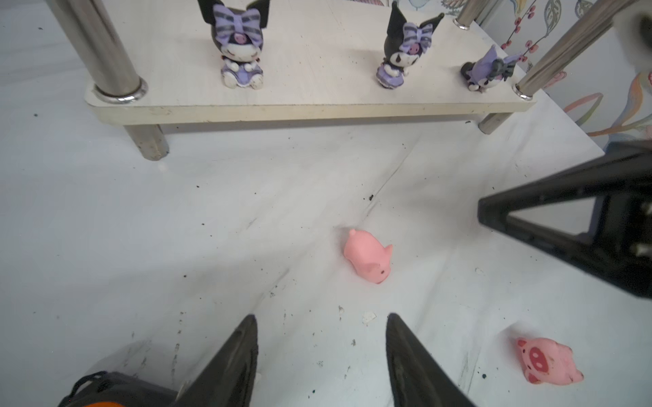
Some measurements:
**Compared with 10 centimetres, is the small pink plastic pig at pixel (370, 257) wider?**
no

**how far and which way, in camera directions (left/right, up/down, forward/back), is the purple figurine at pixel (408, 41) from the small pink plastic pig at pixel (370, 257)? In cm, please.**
right by 3.4 centimetres, then up by 17.4 centimetres, then forward by 0.5 centimetres

